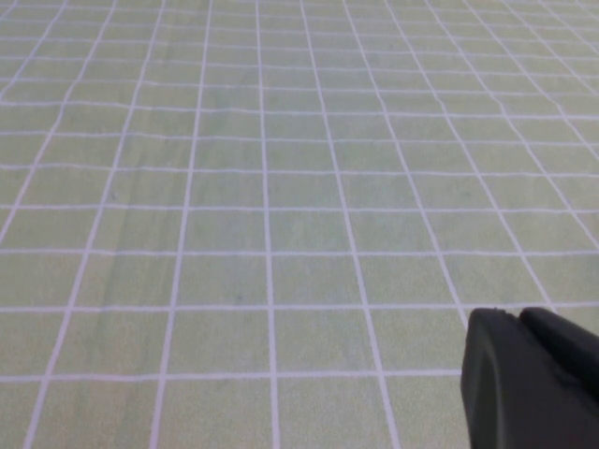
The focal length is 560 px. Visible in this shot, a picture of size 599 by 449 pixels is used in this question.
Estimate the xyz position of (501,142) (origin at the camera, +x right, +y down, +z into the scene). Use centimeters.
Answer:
(14.9, -6.5, 41.5)

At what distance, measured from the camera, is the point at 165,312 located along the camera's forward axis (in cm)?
27.4

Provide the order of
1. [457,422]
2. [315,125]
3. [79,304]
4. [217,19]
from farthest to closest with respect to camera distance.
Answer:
1. [217,19]
2. [315,125]
3. [79,304]
4. [457,422]

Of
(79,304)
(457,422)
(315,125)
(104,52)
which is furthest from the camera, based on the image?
(104,52)

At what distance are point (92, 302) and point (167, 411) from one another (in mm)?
73

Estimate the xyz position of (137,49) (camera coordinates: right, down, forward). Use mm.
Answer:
(-139, -160, 498)

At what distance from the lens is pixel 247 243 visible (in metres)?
0.316

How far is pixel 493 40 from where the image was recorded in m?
0.558

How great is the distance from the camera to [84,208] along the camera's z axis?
1.081 feet

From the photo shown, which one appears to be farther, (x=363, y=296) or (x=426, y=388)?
(x=363, y=296)

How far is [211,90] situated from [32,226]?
0.629 feet

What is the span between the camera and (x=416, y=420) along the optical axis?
23.9cm

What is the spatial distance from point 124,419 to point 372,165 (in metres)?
0.230

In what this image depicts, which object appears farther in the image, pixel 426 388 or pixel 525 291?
pixel 525 291

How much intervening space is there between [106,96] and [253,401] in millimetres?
287

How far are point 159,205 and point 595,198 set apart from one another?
276 millimetres

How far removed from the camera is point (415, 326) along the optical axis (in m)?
0.277

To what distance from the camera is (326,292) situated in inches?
11.46

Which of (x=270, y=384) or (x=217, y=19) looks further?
(x=217, y=19)

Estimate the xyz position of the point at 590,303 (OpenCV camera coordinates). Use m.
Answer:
(0.153, 0.037, 0.296)

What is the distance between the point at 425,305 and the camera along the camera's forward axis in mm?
288

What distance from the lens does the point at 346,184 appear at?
364 millimetres
